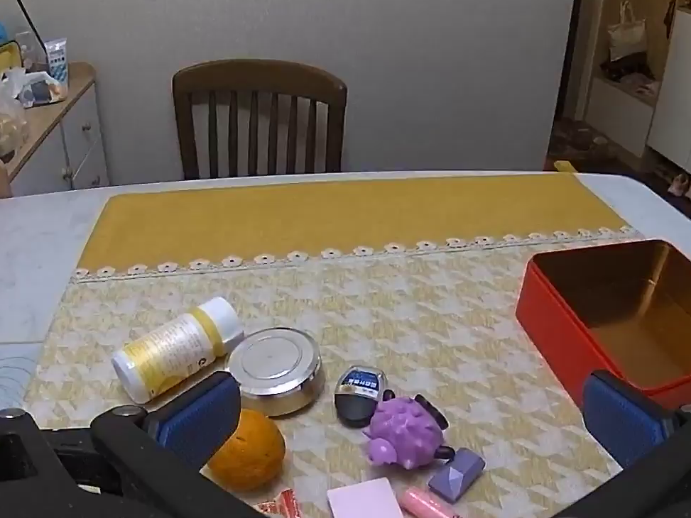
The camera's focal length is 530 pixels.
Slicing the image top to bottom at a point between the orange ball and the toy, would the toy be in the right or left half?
right
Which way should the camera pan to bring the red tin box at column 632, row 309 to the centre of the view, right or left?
right
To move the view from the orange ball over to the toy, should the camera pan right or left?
right
